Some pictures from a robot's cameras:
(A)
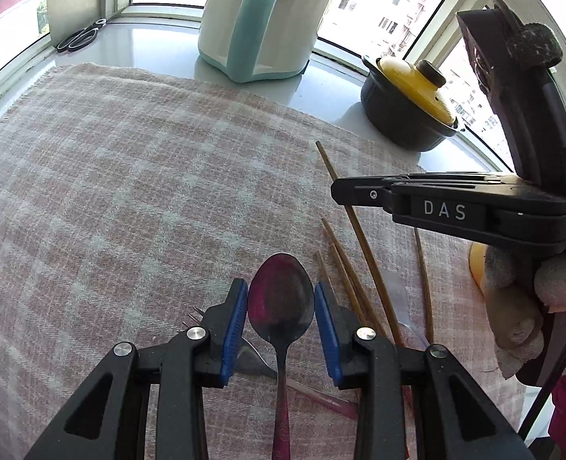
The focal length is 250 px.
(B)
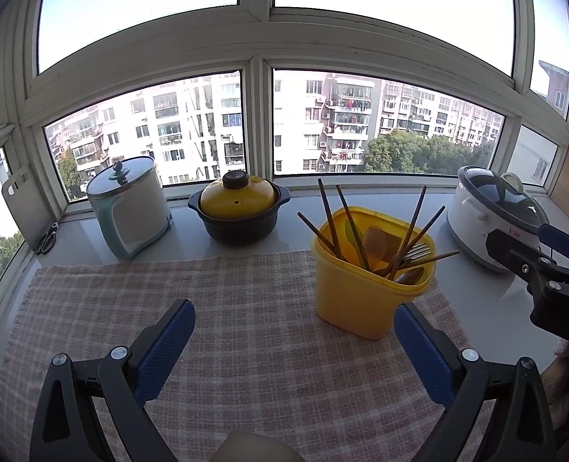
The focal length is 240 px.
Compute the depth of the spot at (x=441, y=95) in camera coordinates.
About 51.0cm

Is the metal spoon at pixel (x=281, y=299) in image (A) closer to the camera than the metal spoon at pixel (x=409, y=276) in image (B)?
Yes

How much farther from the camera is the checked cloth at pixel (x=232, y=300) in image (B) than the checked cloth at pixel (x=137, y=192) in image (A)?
19.5cm

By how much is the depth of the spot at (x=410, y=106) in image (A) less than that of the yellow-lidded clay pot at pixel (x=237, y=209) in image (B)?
16.3cm

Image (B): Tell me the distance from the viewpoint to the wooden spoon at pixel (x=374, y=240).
About 31.2cm

